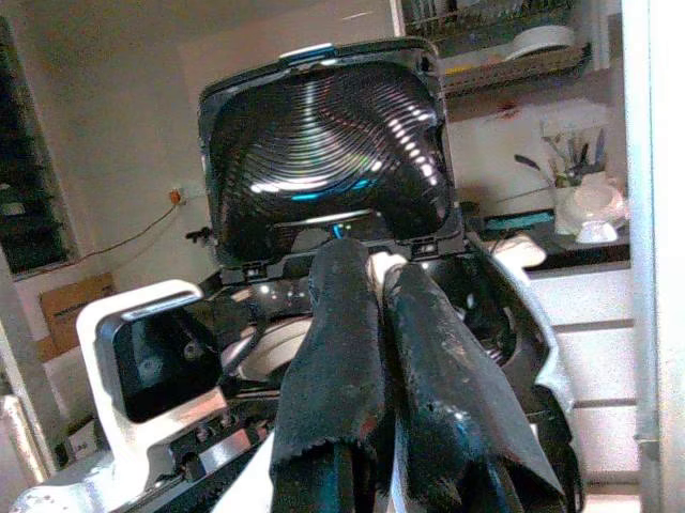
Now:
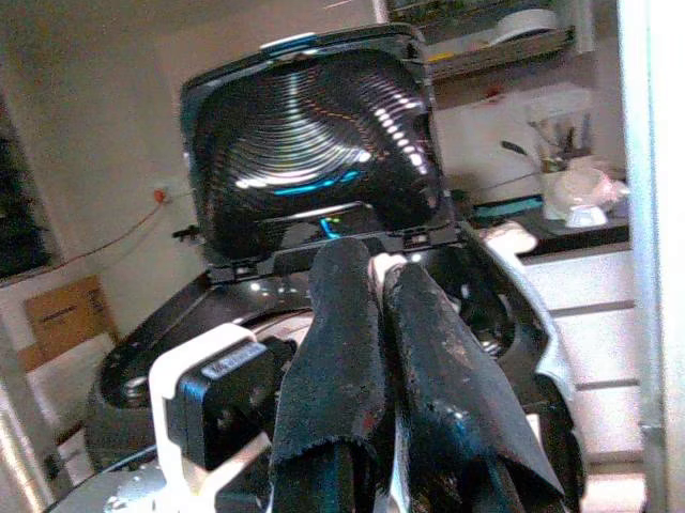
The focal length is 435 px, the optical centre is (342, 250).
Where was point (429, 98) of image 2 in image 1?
[443, 111]
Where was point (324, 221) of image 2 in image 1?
[336, 228]
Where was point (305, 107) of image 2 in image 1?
[320, 115]
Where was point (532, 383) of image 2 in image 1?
[532, 393]
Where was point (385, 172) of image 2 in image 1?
[396, 181]
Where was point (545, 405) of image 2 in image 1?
[544, 415]
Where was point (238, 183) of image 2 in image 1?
[252, 187]
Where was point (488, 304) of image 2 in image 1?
[492, 314]
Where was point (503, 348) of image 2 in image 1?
[504, 358]
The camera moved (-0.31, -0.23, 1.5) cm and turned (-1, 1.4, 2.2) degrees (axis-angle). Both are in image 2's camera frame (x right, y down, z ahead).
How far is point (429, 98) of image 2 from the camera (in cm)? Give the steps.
Match in image 1: (443, 111)
Lens distortion: small
With the camera's turn undone = (443, 111) rotated by (1, -1.4, -2.2) degrees = (427, 100)
Shift in x = 427 - 429 = -2 px, too small to triangulate
Depth ≈ 75.1 cm
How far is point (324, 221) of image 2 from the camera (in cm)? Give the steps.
Match in image 1: (336, 228)
Lens distortion: small
With the camera's turn undone = (336, 228) rotated by (1, -1.4, -2.2) degrees = (324, 221)
Shift in x = 324 - 324 = 0 px, too small to triangulate
Depth ≈ 78.3 cm
